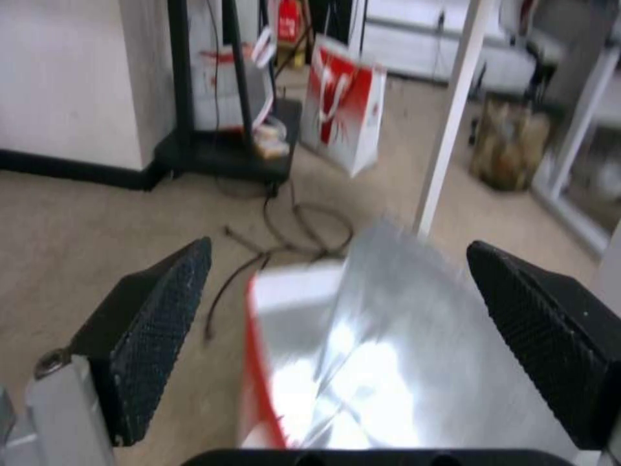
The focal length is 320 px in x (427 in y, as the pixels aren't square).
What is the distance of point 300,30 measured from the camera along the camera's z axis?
227.2 centimetres

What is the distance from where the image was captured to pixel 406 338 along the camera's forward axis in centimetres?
36.0

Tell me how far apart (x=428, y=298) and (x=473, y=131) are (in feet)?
5.90

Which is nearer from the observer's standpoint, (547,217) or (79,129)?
(79,129)

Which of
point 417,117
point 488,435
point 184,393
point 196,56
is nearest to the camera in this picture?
point 488,435

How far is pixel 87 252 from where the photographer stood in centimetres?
72.8

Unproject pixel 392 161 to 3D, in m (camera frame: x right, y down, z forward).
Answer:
(0.356, -0.237, 1.360)

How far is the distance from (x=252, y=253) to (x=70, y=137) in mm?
586

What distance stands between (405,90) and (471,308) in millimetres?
2344

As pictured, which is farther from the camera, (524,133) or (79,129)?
(524,133)

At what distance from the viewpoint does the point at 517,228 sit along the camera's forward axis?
106.0 centimetres

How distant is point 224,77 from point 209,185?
253mm

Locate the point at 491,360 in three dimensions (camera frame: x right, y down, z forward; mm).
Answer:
(173, 91, 298)

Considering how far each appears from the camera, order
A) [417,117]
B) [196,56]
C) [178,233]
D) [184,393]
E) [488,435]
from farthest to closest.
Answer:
[417,117] → [196,56] → [178,233] → [184,393] → [488,435]

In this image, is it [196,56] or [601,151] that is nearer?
[196,56]

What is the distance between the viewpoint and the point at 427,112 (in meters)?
2.05

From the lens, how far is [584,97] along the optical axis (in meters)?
1.09

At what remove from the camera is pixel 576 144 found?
3.723ft

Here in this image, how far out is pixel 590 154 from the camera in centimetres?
146.7

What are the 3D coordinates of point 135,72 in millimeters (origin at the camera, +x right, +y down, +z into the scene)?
(-465, -324, 829)

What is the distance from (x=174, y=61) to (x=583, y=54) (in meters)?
1.50

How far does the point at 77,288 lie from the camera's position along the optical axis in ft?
2.13

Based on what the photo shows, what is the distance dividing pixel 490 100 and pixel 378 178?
21.49 inches
